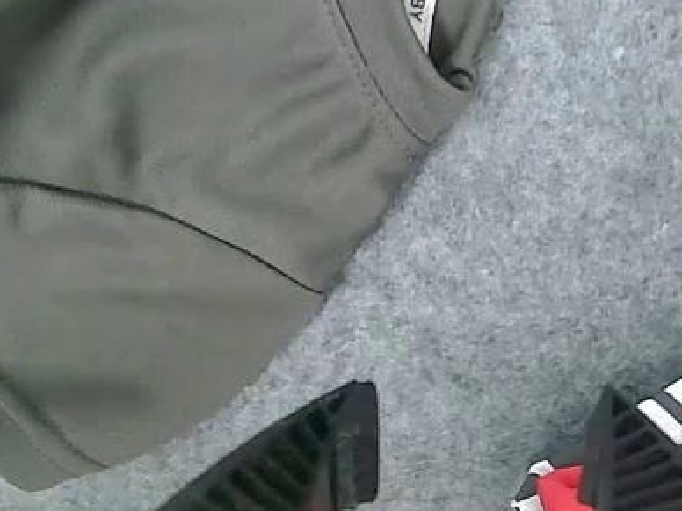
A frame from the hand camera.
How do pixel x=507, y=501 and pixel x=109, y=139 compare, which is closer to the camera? Pixel x=109, y=139
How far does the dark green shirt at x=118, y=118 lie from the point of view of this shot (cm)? Around 21.9 centimetres
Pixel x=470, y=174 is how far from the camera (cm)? Around 22.5 centimetres
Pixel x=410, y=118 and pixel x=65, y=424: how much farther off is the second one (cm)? Around 3.4 centimetres
